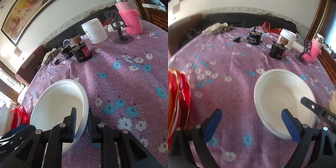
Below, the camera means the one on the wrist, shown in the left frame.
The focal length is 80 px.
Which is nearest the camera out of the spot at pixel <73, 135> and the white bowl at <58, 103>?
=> The spot at pixel <73, 135>.
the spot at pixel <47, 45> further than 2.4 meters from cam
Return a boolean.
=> False
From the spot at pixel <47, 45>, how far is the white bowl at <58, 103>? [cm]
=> ~173.8 centimeters.
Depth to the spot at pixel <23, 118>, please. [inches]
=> ~8.5 inches.
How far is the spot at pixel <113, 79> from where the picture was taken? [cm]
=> ~16.6 centimeters.
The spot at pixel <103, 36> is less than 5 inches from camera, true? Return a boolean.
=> False
